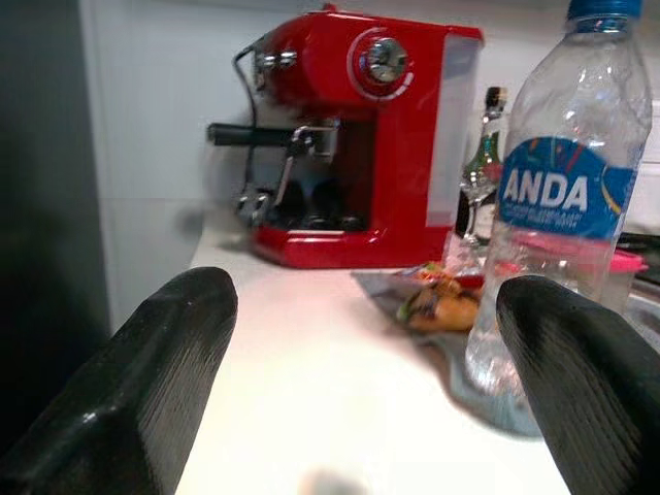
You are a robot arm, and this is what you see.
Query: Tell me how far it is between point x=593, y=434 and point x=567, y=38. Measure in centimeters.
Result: Best guess: 19.8 centimeters.
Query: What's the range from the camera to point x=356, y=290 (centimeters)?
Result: The depth is 41.6 centimeters.
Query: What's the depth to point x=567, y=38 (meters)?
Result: Point x=567, y=38 sits about 0.198 meters away.
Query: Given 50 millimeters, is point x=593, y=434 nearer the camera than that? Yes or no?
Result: no
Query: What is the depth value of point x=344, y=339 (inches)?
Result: Close to 12.3 inches.
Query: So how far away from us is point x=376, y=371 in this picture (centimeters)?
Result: About 27.0 centimeters.
